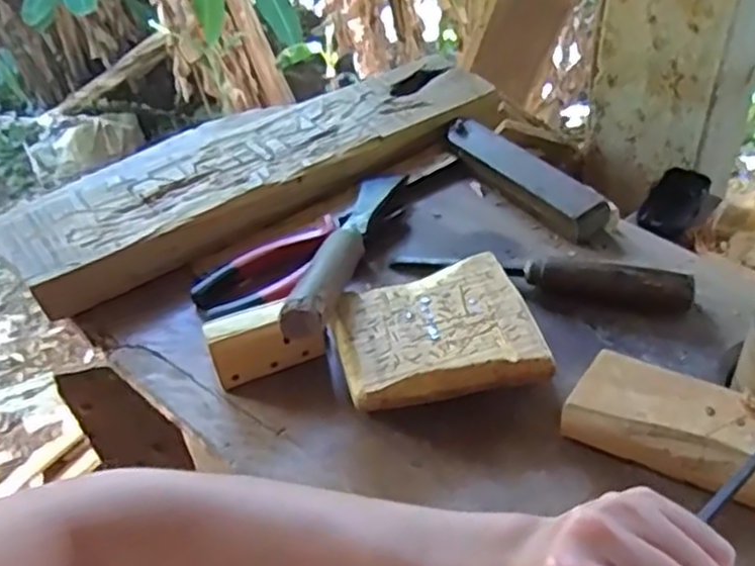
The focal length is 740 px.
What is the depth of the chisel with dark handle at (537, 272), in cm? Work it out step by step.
Edges: (396, 259), (692, 303)
Real size ≈ 23.2 cm
Size in pixels = sqrt((692 - 396)^2 + (303 - 259)^2) = 299 px
Depth = focal length * real size / size in pixels = 740 * 23.2 / 299 = 57.4 cm
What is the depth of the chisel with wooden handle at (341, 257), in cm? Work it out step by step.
Edges: (379, 177), (290, 340)
Real size ≈ 14.3 cm
Size in pixels = sqrt((379 - 290)^2 + (340 - 177)^2) = 186 px
Depth = focal length * real size / size in pixels = 740 * 14.3 / 186 = 56.9 cm
